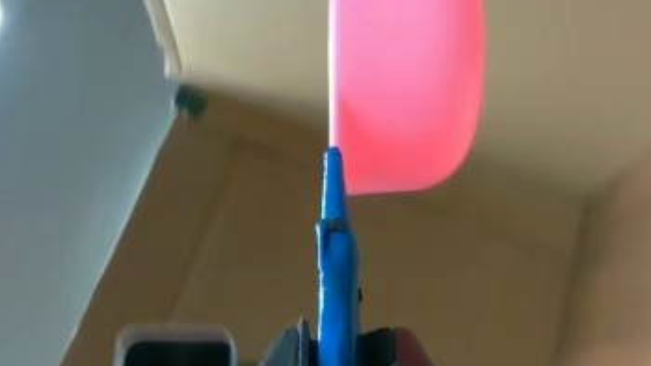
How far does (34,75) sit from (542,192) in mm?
2221

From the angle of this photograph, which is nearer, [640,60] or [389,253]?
[640,60]

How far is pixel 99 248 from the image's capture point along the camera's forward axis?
7.651 feet

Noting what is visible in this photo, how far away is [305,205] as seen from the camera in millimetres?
1045

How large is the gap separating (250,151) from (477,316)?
478mm

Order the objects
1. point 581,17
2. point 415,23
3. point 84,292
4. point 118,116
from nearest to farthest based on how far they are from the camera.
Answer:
point 415,23, point 581,17, point 84,292, point 118,116

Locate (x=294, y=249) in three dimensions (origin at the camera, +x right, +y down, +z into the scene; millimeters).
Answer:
(-49, 110, 1021)

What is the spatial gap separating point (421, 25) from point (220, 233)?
949 millimetres

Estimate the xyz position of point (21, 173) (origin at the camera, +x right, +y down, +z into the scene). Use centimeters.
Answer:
(-118.8, -4.0, 240.9)

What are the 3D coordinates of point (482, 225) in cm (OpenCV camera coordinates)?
(26.3, 7.0, 100.4)

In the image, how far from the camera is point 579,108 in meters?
0.795

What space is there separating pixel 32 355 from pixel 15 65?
1164 millimetres

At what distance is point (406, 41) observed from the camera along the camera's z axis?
12.9 centimetres

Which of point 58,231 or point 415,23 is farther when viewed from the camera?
point 58,231

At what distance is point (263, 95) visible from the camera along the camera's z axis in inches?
43.56

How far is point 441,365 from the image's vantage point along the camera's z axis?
0.942 metres

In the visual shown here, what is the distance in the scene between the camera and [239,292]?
3.309 feet

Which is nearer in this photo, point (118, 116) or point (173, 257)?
point (173, 257)

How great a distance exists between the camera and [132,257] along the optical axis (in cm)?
105.3

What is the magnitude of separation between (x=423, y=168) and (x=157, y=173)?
3.326 feet

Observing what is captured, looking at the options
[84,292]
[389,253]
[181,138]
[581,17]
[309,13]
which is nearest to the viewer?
[581,17]

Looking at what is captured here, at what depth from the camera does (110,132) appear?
96.31 inches

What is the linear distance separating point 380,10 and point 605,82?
2.268 feet
